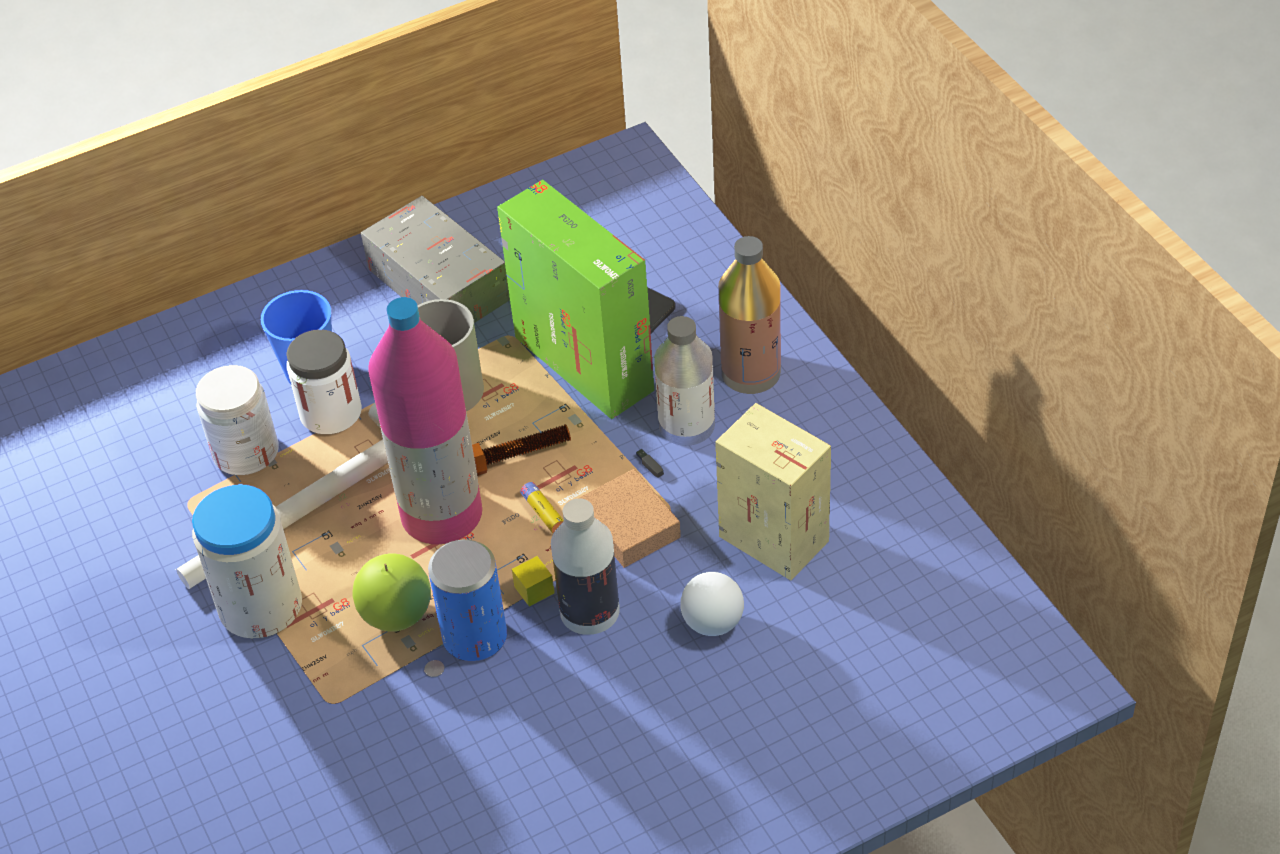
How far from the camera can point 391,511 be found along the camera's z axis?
230.3cm

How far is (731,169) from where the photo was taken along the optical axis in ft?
9.127

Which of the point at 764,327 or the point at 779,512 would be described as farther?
the point at 764,327

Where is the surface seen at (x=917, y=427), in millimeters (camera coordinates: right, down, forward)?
(331, 1, 2569)

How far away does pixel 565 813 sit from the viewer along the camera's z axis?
2.047 m

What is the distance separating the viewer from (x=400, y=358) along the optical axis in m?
2.082

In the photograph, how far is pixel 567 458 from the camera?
2.340m

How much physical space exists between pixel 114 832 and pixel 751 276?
0.855m

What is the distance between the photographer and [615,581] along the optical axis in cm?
215.6

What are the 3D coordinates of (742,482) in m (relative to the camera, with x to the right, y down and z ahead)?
(0.103, 0.056, 2.157)

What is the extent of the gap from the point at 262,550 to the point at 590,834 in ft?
1.389

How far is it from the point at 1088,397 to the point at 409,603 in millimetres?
710

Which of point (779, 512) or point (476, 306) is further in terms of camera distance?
point (476, 306)

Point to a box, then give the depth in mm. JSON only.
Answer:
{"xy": [633, 517], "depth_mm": 2244}

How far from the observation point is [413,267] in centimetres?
246.2

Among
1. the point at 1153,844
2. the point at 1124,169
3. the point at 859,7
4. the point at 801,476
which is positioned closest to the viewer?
the point at 801,476

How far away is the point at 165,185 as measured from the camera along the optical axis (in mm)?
2509

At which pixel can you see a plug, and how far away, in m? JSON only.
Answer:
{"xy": [650, 463], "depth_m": 2.317}

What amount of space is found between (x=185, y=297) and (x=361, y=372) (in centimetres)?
32.6
